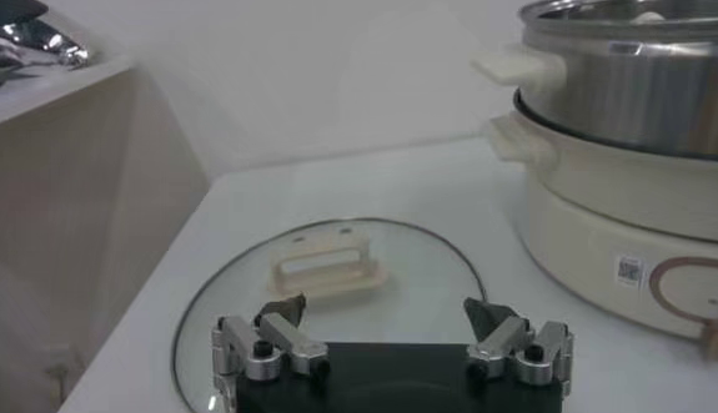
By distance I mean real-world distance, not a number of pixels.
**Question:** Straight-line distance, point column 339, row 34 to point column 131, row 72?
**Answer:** Roughly 33.2cm

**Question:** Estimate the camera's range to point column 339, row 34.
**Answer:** Roughly 61.2cm

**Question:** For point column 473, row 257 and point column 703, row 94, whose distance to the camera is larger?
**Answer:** Point column 473, row 257

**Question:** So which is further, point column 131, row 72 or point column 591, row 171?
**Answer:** Point column 131, row 72

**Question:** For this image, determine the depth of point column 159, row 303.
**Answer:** Roughly 44.0cm

